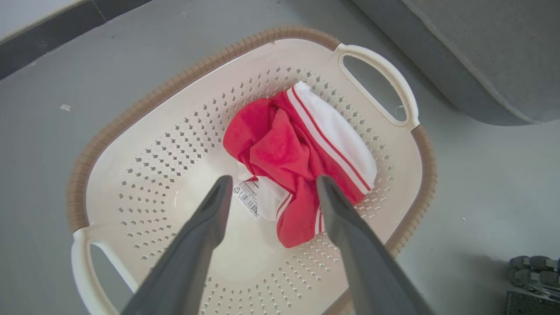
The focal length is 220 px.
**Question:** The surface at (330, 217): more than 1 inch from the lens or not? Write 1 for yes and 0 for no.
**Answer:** 1

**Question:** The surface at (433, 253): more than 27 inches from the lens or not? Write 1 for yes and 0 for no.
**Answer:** 0

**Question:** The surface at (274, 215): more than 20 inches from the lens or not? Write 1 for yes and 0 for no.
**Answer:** 0

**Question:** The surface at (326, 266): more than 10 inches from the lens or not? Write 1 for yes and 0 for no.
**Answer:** 0

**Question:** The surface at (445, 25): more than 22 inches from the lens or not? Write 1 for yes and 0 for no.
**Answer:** 0

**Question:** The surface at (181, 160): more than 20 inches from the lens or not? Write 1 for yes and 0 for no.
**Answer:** 0

